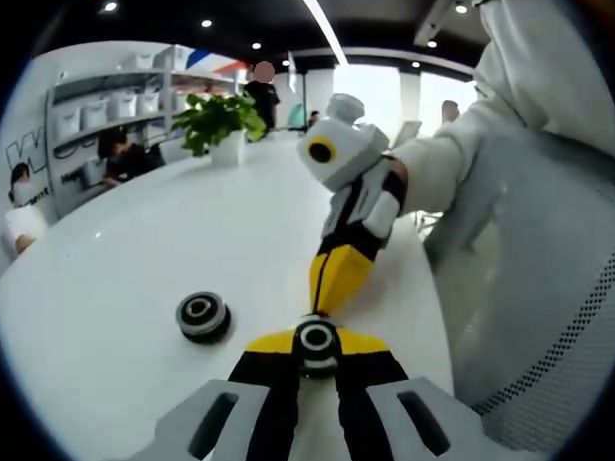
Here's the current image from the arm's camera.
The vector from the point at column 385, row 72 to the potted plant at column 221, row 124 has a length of 497.7 cm.
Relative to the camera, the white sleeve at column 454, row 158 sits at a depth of 20.5 cm.
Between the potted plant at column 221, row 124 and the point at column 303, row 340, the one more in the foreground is the point at column 303, row 340.
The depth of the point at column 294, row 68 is 161.5 cm.
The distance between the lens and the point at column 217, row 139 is 64.5 cm.
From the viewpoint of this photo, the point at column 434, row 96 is 354.2 cm away.
